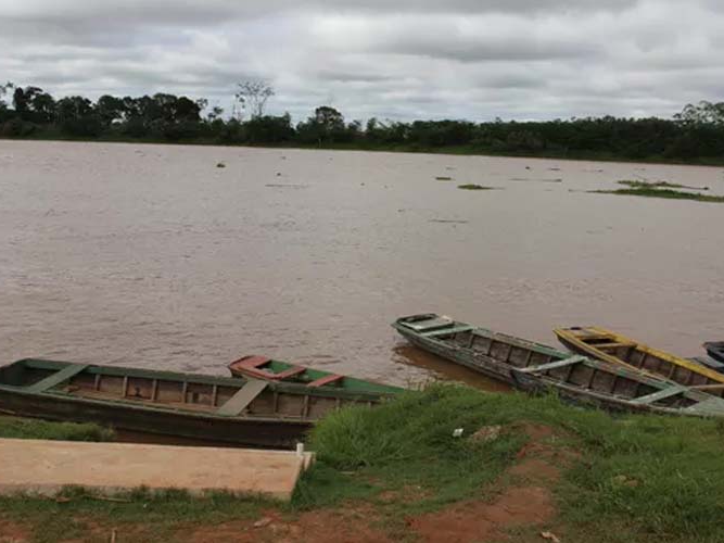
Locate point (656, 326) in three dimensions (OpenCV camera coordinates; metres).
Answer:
(6.61, 1.23, 17.77)

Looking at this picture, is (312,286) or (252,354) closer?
(252,354)

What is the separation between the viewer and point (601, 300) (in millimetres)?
20185

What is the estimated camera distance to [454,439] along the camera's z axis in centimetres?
679

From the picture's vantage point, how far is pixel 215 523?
5008 mm

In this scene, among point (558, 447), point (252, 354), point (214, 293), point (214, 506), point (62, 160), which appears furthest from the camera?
point (62, 160)

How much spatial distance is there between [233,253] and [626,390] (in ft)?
49.9

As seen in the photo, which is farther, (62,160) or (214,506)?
(62,160)

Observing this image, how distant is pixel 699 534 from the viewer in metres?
4.91

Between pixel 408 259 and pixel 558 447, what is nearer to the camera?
pixel 558 447

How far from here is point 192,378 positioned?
36.4 ft

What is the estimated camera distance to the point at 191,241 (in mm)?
26528

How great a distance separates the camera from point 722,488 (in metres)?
5.36

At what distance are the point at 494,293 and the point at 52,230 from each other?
1609 cm

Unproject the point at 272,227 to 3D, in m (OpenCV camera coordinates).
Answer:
(-3.54, -1.75, 31.06)

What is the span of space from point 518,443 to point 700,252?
25.1m

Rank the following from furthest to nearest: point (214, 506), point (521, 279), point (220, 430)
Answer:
point (521, 279) > point (220, 430) > point (214, 506)

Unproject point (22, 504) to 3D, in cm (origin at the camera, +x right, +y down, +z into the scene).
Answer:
(-226, 155, 515)

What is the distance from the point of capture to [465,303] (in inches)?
750

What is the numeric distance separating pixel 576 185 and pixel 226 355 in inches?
2042

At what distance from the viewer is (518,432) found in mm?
6639

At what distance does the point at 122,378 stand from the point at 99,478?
20.2 feet

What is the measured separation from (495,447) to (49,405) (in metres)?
6.63
